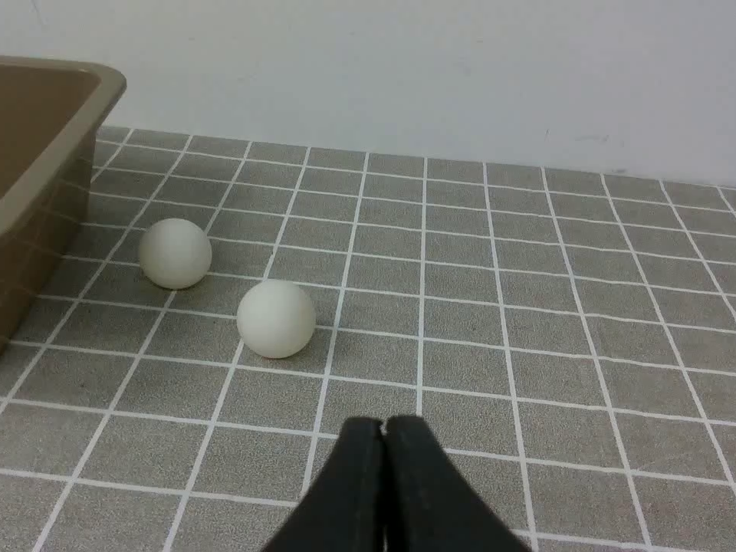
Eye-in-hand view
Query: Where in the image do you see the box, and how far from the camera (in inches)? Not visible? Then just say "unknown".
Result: (49, 165), 13.2 inches
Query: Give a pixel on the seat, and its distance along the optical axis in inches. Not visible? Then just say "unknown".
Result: unknown
